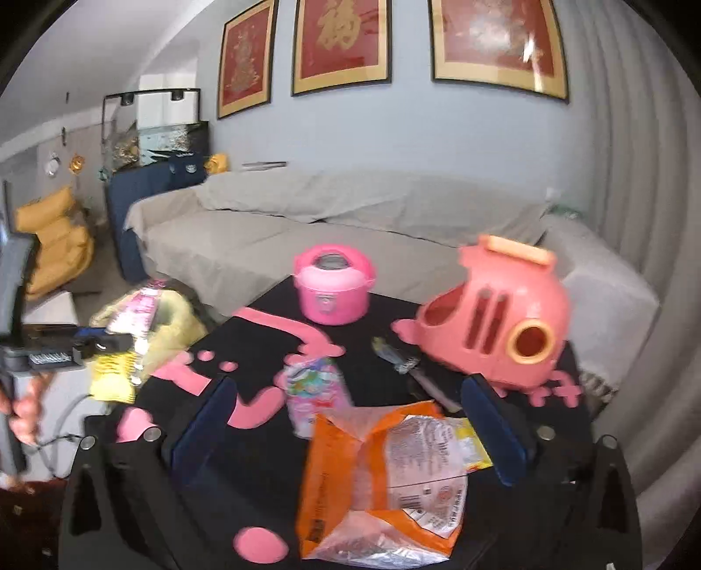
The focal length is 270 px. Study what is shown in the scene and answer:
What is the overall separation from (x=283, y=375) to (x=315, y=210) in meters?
1.161

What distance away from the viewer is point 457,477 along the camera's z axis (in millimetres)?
159

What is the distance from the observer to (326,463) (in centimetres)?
19.6

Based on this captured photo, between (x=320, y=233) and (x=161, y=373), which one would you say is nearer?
(x=161, y=373)

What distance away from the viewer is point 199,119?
1876mm

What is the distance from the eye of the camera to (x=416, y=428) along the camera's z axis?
197 millimetres

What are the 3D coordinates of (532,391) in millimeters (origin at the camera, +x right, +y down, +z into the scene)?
(246, 126, 283)

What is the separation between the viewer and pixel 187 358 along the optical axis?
33.9 cm

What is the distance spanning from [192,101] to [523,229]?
2939 mm

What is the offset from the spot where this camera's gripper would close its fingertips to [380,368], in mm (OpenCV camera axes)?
(40, 56, 213)

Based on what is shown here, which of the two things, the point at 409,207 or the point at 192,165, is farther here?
the point at 192,165

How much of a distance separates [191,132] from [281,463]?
104.69 inches

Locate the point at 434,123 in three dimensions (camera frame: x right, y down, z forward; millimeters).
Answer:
(422, -856, 1082)

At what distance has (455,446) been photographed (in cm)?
17.7

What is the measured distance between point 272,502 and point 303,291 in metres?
0.299

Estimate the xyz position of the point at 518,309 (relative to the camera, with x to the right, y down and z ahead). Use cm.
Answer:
(18.0, 1.3, 24.6)

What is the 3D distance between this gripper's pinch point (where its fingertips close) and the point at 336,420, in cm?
11.2

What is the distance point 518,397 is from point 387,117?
140.4cm

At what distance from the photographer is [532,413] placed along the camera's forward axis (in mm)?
254

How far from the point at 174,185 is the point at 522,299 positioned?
2234 millimetres

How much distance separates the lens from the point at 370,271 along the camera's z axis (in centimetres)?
41.0

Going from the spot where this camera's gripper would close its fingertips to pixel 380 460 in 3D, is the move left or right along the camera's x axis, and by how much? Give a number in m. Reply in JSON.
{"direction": "right", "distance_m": 0.026}

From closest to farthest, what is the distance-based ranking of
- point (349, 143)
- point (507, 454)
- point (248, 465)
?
point (507, 454), point (248, 465), point (349, 143)

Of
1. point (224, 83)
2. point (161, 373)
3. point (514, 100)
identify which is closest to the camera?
point (161, 373)

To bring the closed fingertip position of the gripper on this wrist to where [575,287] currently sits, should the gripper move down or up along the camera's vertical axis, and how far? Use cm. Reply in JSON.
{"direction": "up", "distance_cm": 5.5}

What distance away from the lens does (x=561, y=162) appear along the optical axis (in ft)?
2.713

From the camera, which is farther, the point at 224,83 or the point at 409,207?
the point at 224,83
